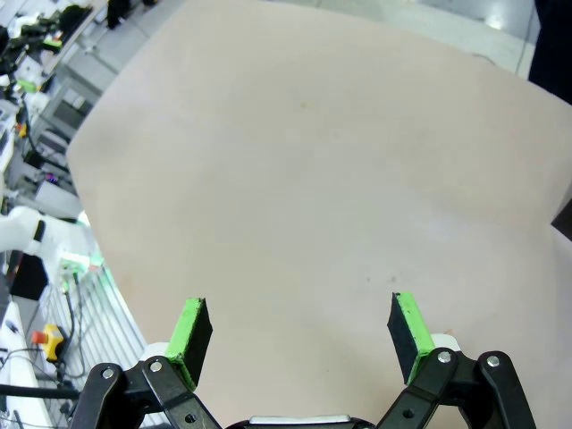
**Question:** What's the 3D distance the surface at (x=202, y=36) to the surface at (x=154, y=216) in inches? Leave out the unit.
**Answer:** 17.2

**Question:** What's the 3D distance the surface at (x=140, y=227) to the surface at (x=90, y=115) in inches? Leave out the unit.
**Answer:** 20.4

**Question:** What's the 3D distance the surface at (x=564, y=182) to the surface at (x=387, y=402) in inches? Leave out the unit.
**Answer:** 11.7

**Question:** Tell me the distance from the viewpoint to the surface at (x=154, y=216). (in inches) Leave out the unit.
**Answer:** 19.7

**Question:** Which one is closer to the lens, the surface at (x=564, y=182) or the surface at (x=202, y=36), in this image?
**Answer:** surface at (x=564, y=182)

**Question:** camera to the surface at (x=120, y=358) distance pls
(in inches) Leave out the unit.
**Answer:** 24.6

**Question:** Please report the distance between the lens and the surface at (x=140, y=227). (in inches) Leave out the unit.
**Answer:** 20.0

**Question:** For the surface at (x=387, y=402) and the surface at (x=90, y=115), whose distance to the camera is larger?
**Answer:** surface at (x=90, y=115)

